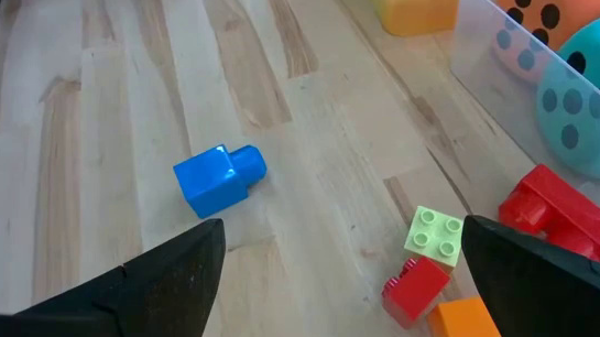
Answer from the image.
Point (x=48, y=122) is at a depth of 0.33 metres.
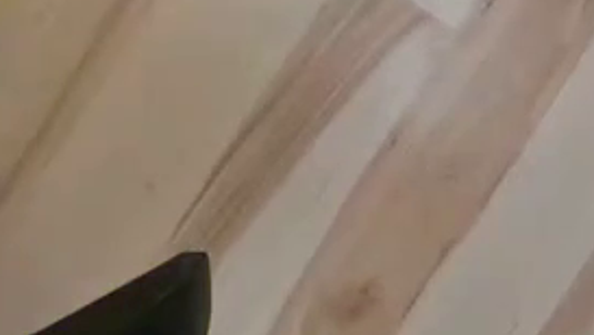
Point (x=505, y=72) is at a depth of 0.24 metres.
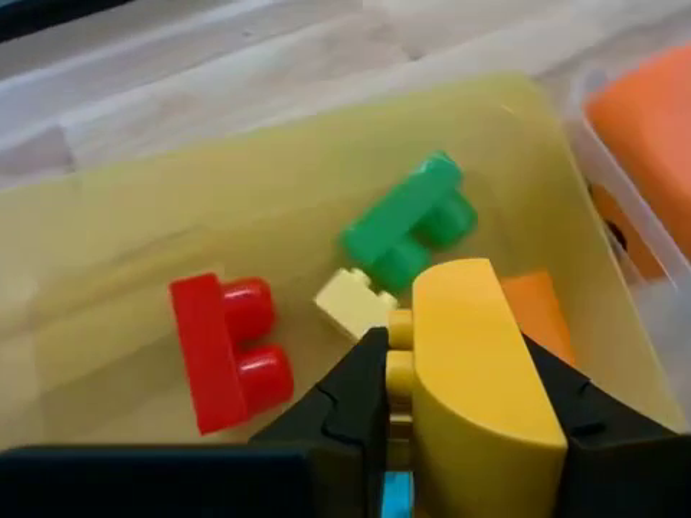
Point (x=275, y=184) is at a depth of 0.24 metres.
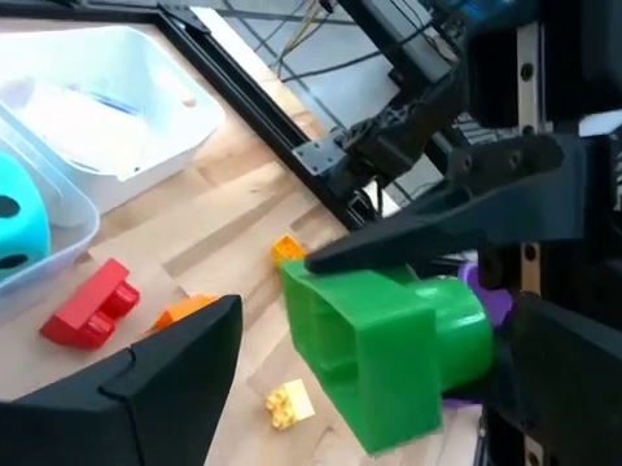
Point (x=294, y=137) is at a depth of 0.66 metres.
